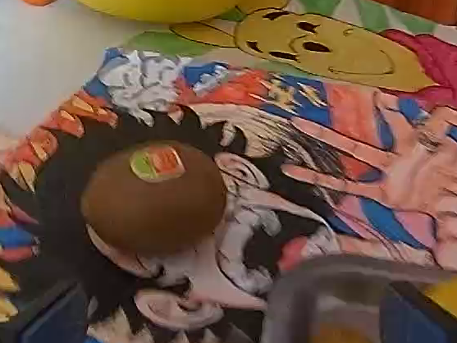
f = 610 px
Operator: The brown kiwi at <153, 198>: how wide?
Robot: That'd be about 0.064 m.
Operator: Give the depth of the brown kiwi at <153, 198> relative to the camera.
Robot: Close to 0.254 m.
